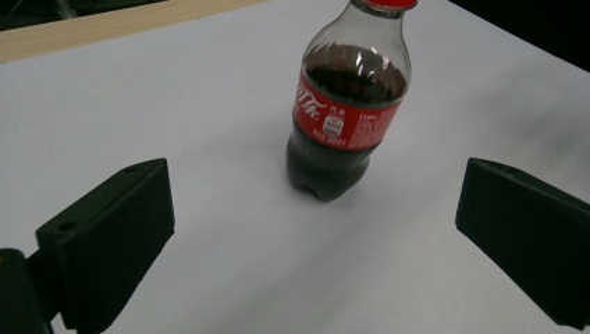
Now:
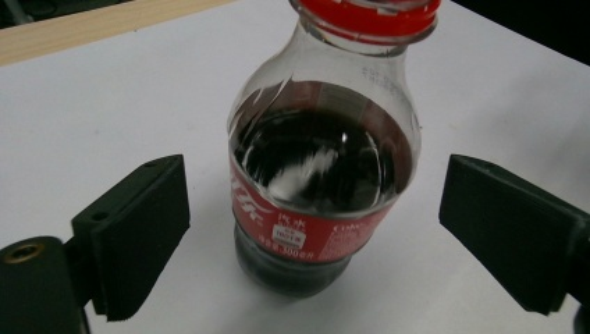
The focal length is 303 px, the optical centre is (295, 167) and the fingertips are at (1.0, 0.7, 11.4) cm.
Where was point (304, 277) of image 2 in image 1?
[337, 168]
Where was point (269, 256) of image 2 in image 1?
[317, 148]
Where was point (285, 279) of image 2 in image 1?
[324, 172]
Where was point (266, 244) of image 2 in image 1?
[317, 136]
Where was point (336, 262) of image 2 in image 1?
[358, 154]
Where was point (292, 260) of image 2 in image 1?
[332, 148]
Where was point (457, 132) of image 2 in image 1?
[451, 107]
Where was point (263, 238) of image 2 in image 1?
[316, 131]
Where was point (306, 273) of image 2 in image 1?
[339, 163]
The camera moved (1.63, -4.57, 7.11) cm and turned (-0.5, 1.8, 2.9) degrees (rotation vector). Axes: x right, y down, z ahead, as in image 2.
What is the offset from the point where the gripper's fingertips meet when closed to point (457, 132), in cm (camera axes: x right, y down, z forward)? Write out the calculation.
Same point in image 1: (451, 107)
Lens distortion: small
Corrected for the turn = (451, 107) rotated by (0.5, -1.8, -2.9) degrees = (436, 98)
Shift in y = 98 − 132 = -34 px
Pixels from centre = 98 − 167 = -69 px
Depth = (focal length × move down − pixels from centre × move ahead) ÷ shift = (303 × (-4.57) − (-69) × 7.11) ÷ (-34) = (-1384.71 − (-490.59)) ÷ (-34) = -894.12 ÷ (-34) = 26.3 cm
Right of the camera = (x − centre x) × depth ÷ focal length = (457 − 295) × 26.3 ÷ 303 = 14.1 cm
Down from the camera = (y − centre y) × depth ÷ focal length = (132 − 167) × 26.3 ÷ 303 = -3.0 cm
From the fingertips = (right, down, depth) − fingertips = (14.1, -3.0, 26.3) − (1.0, 0.7, 11.4) = (13.1, -3.7, 14.9) cm
Would closing now pinch that exact spot? no
